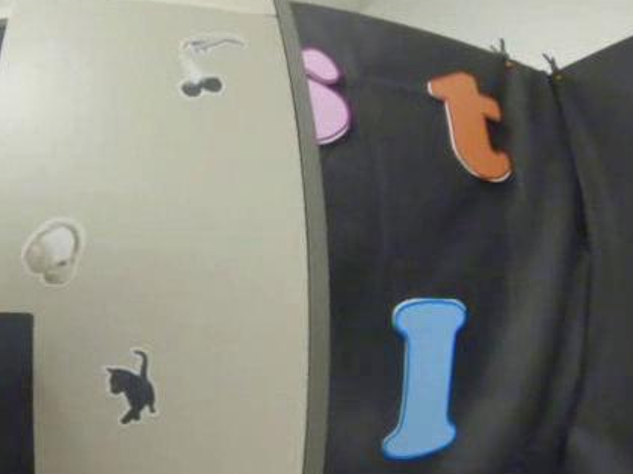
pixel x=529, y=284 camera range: 36 inches
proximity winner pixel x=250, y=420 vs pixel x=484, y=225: pixel x=250, y=420
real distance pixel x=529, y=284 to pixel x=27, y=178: 36 inches
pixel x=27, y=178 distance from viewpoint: 12 inches
